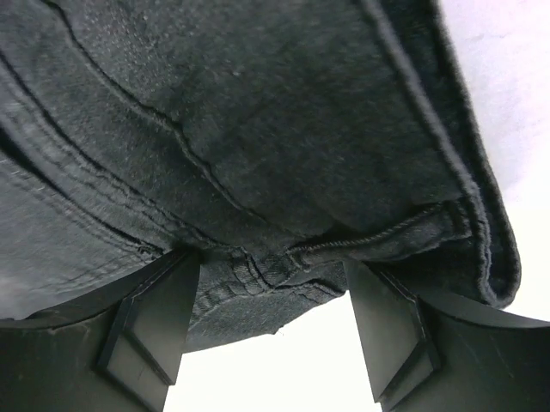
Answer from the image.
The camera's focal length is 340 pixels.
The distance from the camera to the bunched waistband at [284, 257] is 13 centimetres.
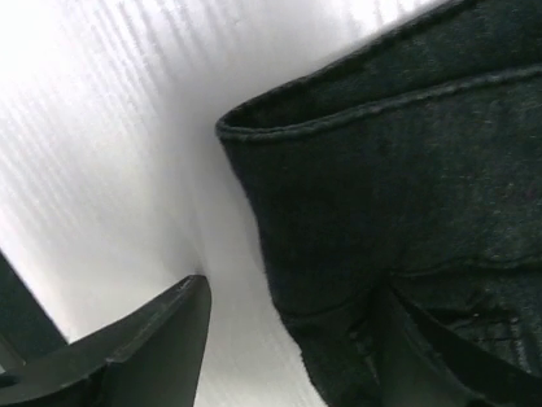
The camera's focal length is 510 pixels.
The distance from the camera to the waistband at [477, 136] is 12 centimetres.
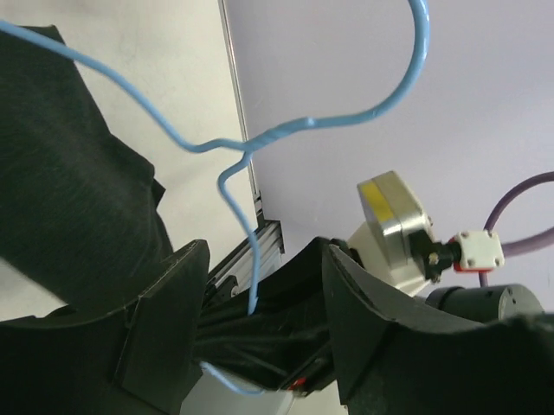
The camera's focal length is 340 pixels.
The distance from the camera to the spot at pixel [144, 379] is 8 centimetres.
